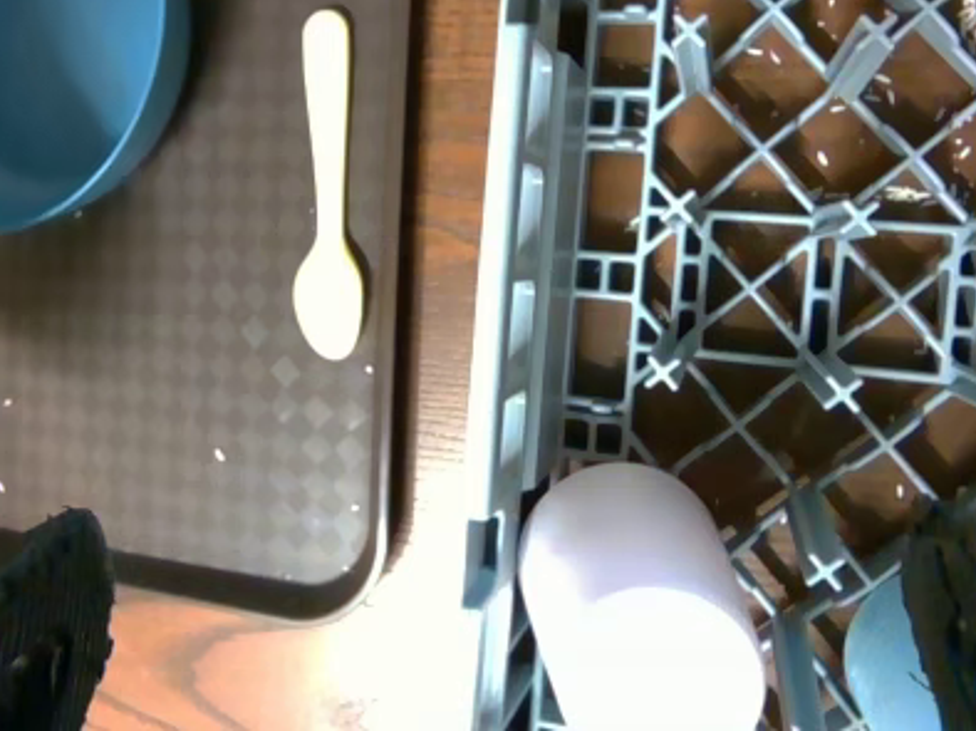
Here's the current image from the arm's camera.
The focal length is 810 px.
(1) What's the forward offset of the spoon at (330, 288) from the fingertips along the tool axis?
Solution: Around 0.266 metres to go.
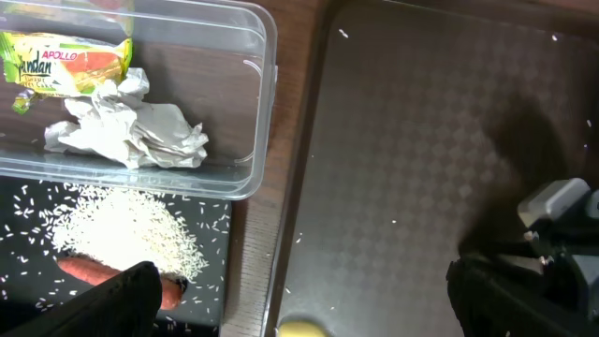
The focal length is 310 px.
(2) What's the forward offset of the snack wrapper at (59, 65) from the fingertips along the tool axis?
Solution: Around 0.219 metres to go.
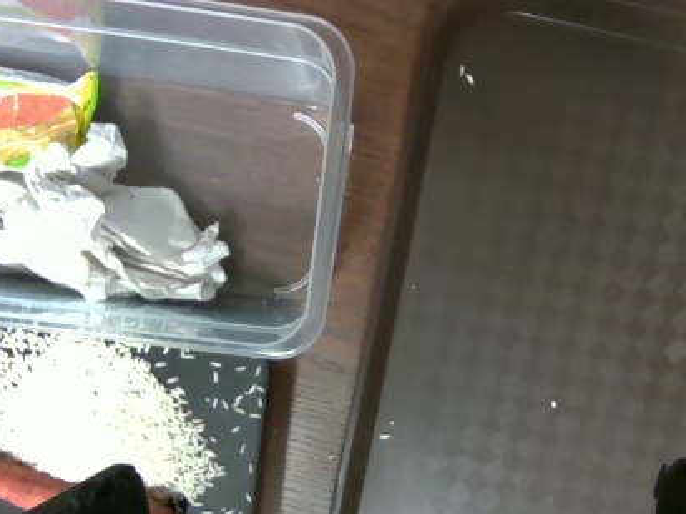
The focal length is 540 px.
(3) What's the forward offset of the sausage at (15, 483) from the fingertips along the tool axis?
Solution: Around 0.159 metres to go.
